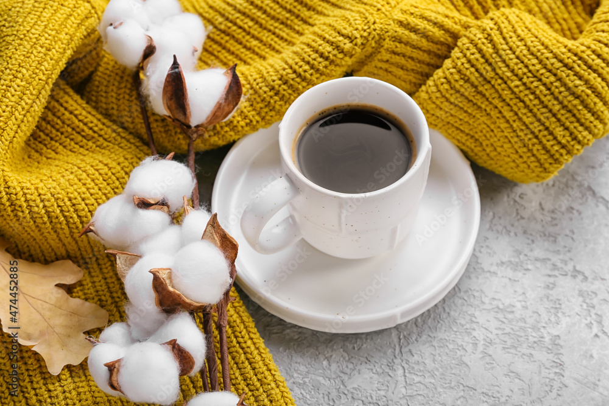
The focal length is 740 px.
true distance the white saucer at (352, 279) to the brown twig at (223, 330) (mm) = 87
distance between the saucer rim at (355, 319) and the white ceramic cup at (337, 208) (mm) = 74
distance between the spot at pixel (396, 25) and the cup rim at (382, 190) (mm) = 123
